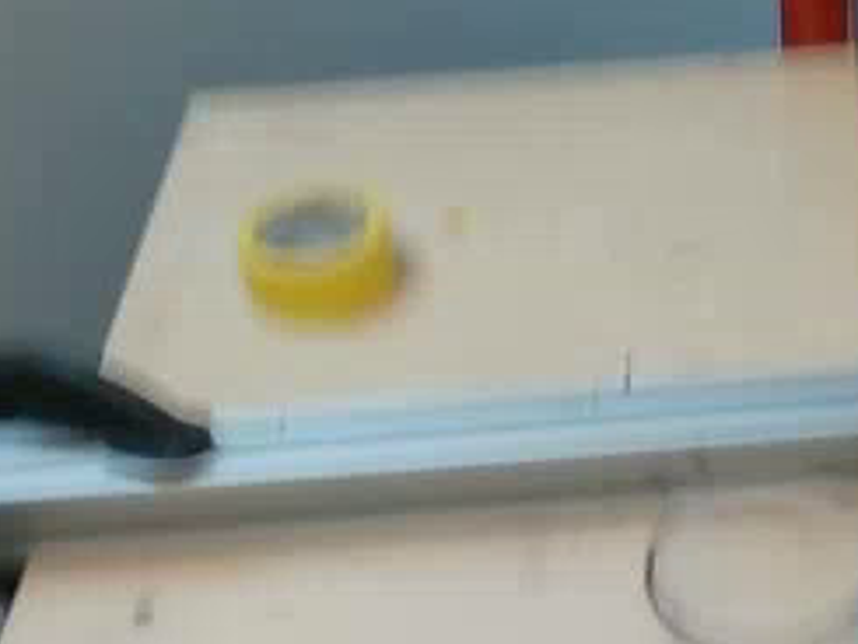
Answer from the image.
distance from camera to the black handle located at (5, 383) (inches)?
Approx. 26.5 in
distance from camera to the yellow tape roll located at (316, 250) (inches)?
Approx. 29.9 in
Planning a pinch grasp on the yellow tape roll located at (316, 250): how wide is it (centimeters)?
Approx. 5.5 cm
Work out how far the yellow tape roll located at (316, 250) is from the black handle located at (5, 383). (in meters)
Approx. 0.131 m
